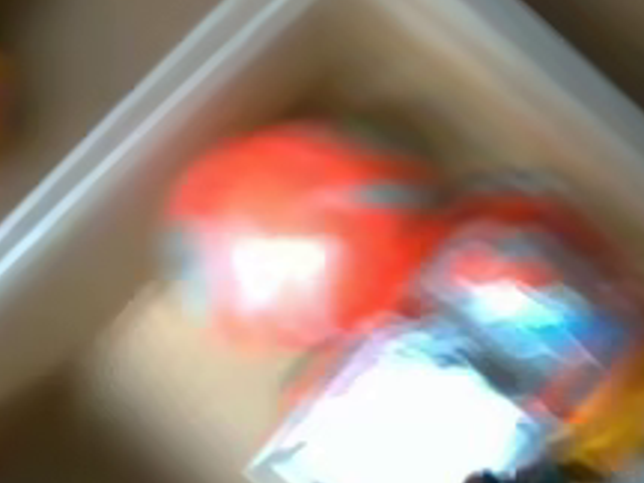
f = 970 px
- Check whether the distance from the camera to the spot at pixel (538, 323) exceeds 32 centimetres.
- no
- Find the depth of the spot at pixel (64, 415). Report lengths in cm.
- 30.2 centimetres
- Tell me: the spot at pixel (129, 383) or the spot at pixel (463, 398), which is nearer the camera?
- the spot at pixel (463, 398)
- So how far away from us is the spot at pixel (362, 156) in this picture? Report lengths in cm.
- 22.4 centimetres
- How far is the spot at pixel (290, 305) from where the picture was taken? Report lengths in cm.
- 22.0 centimetres
- i need the depth for the spot at pixel (600, 415)
Report lengths in cm.
- 21.5 centimetres
- Give me the direct distance from the spot at pixel (362, 156) to the spot at pixel (129, 383). Report lengths in cm.
- 11.7 centimetres
